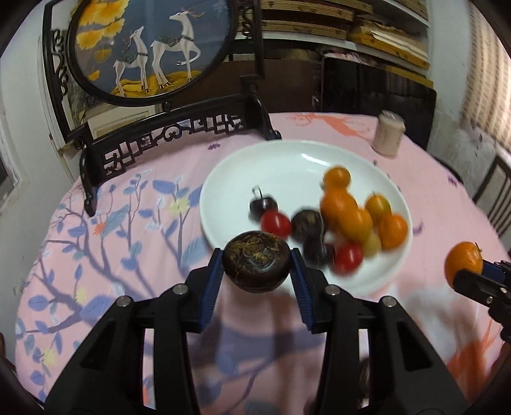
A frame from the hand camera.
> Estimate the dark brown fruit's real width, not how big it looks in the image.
3.9 centimeters
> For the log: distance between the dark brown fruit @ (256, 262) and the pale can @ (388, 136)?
39.2 centimeters
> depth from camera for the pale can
32.4 centimeters
